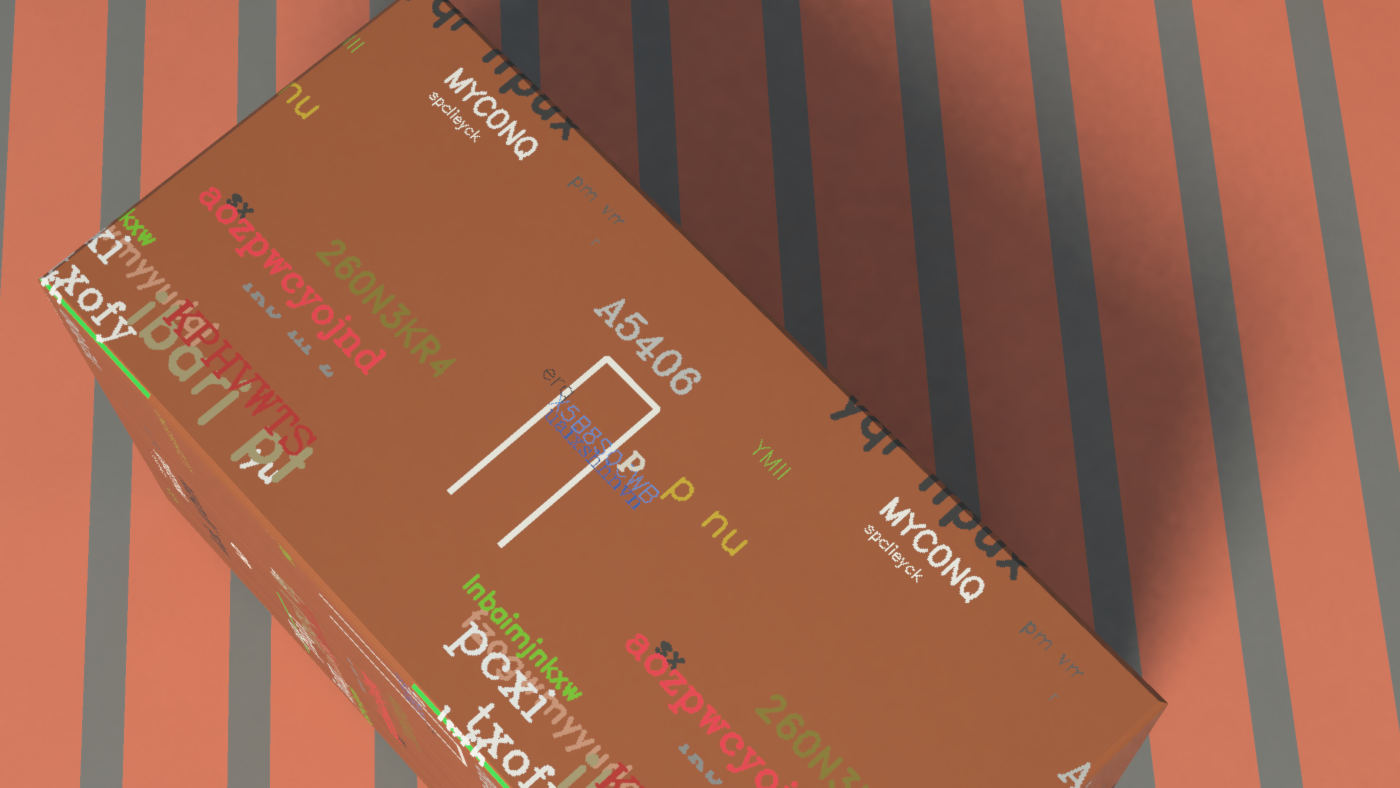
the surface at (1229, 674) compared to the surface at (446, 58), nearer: the surface at (446, 58)
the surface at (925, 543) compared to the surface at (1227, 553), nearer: the surface at (925, 543)
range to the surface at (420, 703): 27.0 centimetres
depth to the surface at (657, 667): 26.8 centimetres
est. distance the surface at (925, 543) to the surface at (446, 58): 7.9 centimetres
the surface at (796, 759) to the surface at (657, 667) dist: 1.7 centimetres
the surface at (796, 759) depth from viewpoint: 26.4 centimetres
